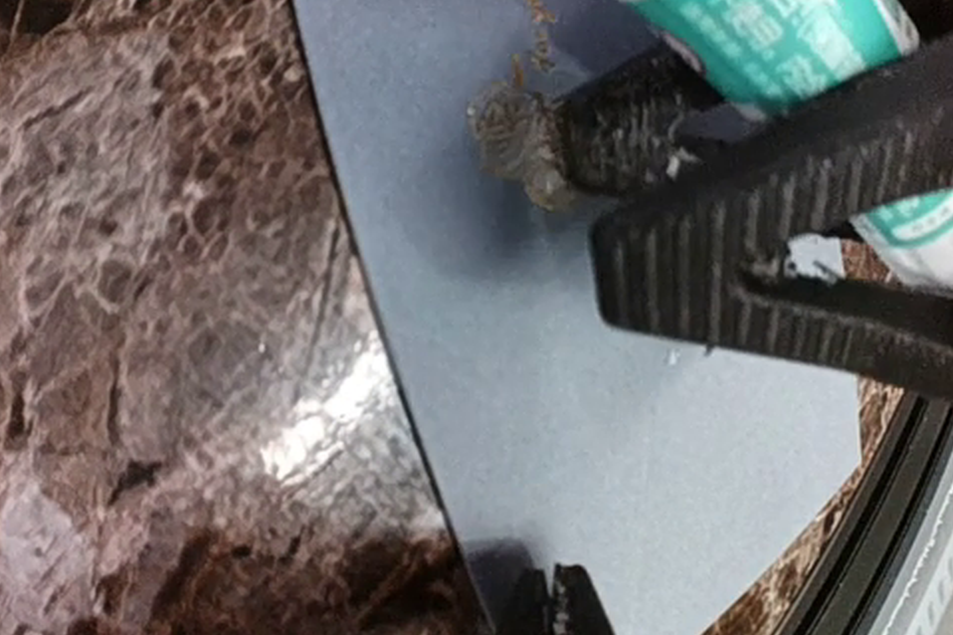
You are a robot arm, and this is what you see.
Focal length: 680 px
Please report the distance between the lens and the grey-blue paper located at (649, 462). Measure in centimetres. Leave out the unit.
11.1
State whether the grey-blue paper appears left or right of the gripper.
right
